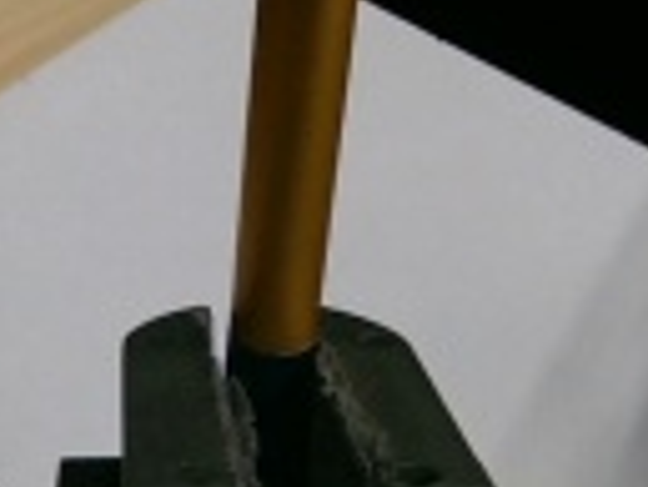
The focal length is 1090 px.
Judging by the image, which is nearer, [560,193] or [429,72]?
[560,193]

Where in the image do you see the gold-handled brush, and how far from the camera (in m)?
(303,107), 0.084 m

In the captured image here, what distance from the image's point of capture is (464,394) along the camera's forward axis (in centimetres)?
41.7

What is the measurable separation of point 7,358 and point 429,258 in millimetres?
188

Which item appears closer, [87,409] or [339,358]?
[339,358]

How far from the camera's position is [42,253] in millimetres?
402

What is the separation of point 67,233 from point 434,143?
19.4 cm

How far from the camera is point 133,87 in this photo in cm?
49.2

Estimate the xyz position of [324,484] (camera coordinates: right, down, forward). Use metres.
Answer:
(0.000, 0.020, 0.090)

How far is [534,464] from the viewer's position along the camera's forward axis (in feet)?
1.322

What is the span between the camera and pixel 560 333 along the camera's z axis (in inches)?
18.07

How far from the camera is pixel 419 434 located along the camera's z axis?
85mm

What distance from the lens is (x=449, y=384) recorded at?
1.373ft

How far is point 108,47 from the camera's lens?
0.510 m

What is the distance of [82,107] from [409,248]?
15.3 centimetres

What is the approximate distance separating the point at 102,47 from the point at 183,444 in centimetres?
45.0

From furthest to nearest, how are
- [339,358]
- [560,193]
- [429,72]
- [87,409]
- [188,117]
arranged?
[429,72] → [560,193] → [188,117] → [87,409] → [339,358]

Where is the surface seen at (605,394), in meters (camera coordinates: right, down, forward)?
(0.107, 0.059, 0.441)
